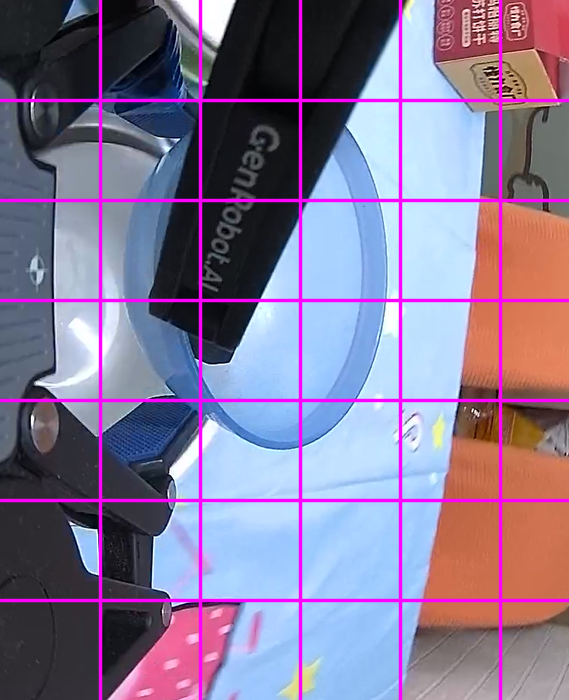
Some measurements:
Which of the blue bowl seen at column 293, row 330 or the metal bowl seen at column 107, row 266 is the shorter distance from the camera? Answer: The blue bowl
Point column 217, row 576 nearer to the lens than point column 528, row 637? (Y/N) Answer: Y
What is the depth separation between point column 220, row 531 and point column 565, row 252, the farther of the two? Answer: 0.614 m
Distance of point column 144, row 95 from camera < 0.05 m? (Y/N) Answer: N
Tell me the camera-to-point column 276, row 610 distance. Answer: 0.344 m
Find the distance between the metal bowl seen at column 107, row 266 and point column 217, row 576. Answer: 0.188 m
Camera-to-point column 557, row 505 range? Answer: 0.880 m
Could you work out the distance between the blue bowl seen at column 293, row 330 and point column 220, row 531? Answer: 0.176 m
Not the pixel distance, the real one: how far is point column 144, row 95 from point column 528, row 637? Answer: 1.429 m
